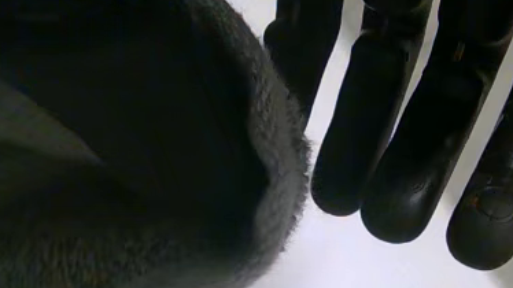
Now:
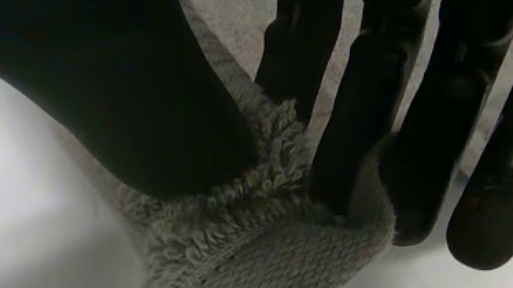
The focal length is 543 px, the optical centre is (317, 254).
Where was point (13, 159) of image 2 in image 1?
out of view
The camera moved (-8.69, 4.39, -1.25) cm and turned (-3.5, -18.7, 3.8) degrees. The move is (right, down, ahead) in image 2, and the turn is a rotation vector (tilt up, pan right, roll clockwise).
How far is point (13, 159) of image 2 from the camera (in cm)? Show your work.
In image 1: out of view, so can't triangulate
Depth ≈ 17.2 cm
